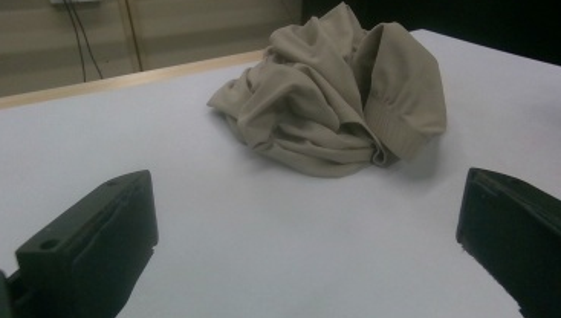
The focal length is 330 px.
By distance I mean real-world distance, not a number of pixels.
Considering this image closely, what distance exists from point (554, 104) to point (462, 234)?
43.7 cm

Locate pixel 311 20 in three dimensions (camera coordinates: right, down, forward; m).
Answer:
(0.032, -0.146, 0.352)

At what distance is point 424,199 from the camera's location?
10.19 inches

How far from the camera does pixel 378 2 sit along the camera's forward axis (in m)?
1.400

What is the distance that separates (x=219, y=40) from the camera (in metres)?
1.702

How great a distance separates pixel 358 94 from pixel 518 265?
0.228 metres

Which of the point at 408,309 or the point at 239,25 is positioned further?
the point at 239,25

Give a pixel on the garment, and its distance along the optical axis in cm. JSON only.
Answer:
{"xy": [338, 92], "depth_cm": 29.0}

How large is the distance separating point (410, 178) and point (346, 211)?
7.4 cm

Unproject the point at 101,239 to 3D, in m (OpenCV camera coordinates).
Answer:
(-0.036, 0.016, 0.065)

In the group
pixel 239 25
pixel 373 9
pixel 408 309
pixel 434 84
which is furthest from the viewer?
pixel 239 25

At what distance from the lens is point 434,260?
0.211m

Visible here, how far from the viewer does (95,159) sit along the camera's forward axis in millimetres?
286

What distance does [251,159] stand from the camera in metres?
0.294

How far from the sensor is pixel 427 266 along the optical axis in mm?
207

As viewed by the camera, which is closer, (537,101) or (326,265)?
(326,265)

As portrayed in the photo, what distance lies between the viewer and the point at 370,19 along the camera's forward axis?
1.456 metres

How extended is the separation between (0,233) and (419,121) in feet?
1.009
